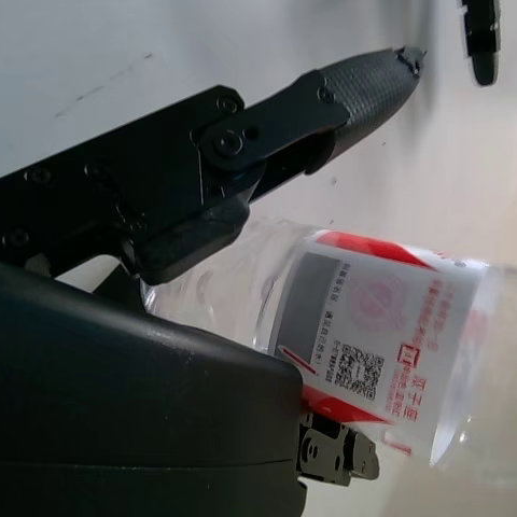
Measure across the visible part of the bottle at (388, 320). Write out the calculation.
Physical size ~ 5.9 cm
Opposite edges: (365, 433), (404, 246)
Size in pixels = sqrt((404 - 365)**2 + (433 - 246)**2) = 191 px
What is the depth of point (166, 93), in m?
0.147
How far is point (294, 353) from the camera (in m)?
0.134
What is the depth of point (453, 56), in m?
0.371
